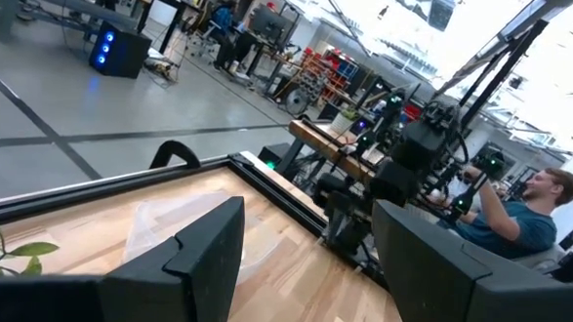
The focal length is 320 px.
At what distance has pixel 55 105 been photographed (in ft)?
7.829

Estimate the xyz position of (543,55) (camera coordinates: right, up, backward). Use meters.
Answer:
(3.333, 1.375, -4.085)

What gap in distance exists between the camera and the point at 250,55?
17.856ft

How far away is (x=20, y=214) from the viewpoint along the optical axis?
0.399m

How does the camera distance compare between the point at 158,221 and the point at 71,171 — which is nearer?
the point at 158,221

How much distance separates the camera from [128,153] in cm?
237.0

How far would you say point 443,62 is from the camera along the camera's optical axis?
15.635 ft

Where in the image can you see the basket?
[181, 225]

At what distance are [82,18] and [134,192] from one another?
4.111 meters

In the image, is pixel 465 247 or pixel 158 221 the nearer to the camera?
pixel 465 247

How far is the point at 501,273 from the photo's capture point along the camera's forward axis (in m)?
0.060

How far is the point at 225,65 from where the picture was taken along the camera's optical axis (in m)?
5.439

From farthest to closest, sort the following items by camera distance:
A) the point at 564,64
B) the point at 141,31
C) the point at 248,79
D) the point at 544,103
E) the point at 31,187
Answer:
1. the point at 248,79
2. the point at 544,103
3. the point at 564,64
4. the point at 141,31
5. the point at 31,187

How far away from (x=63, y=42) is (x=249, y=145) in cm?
242.8

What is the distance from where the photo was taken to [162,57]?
4.411m

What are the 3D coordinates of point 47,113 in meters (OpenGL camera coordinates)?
(-1.729, 0.342, -2.246)

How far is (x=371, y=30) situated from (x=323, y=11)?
0.858 meters

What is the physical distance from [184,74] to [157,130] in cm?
238.3
